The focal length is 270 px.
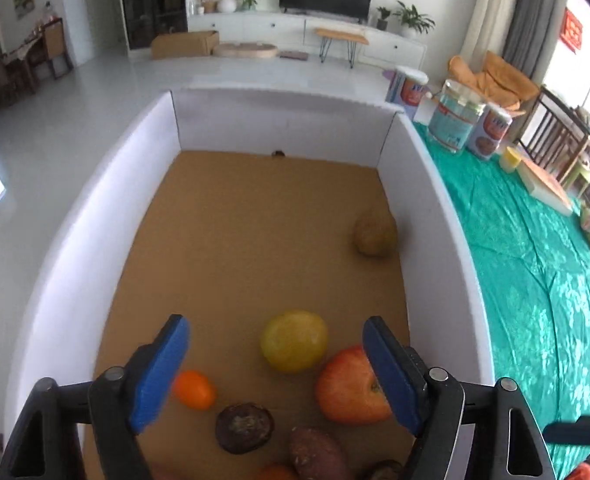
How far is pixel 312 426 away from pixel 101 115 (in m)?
2.107

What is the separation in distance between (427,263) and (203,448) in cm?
24.5

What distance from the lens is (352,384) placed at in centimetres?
15.6

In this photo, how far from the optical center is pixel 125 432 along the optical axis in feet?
0.142

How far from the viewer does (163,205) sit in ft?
0.937

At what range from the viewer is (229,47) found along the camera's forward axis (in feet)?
6.662

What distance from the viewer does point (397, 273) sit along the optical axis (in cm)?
27.0

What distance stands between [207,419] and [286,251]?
17.5 centimetres

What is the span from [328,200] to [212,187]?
139 mm

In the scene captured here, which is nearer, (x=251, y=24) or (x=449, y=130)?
(x=449, y=130)

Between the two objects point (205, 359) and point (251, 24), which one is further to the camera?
point (251, 24)

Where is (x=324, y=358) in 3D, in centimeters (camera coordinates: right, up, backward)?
(2.6, -10.0, -21.2)

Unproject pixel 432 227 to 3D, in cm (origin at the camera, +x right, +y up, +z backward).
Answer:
(12.2, 1.2, -21.8)

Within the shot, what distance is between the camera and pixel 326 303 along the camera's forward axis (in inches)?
9.56

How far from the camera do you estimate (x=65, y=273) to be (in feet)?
0.466

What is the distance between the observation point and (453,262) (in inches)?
7.10

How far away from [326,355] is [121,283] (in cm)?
20.7

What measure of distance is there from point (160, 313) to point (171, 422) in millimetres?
99

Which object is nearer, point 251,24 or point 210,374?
point 210,374

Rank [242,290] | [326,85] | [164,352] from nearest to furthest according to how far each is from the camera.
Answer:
[164,352], [242,290], [326,85]

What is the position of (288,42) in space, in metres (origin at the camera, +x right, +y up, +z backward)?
(-0.019, 1.931, -2.130)

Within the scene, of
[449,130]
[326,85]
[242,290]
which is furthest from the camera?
[326,85]

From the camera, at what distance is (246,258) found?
0.853 feet
